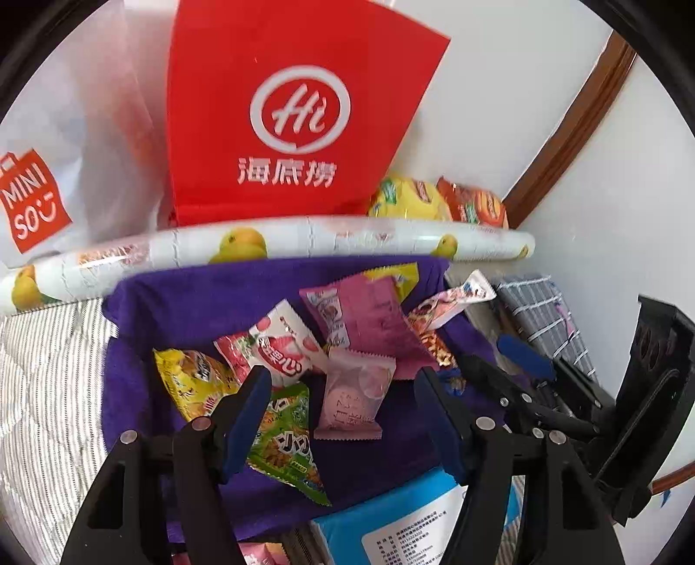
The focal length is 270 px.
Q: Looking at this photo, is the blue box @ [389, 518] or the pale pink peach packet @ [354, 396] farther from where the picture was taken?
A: the pale pink peach packet
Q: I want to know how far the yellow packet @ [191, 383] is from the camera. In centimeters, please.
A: approx. 13.6 centimeters
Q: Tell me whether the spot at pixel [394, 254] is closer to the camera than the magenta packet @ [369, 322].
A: no
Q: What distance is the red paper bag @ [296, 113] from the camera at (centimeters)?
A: approx. 17.7 centimeters
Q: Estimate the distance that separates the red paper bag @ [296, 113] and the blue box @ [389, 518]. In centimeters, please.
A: approx. 29.6 centimeters
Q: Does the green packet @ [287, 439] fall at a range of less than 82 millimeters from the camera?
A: no
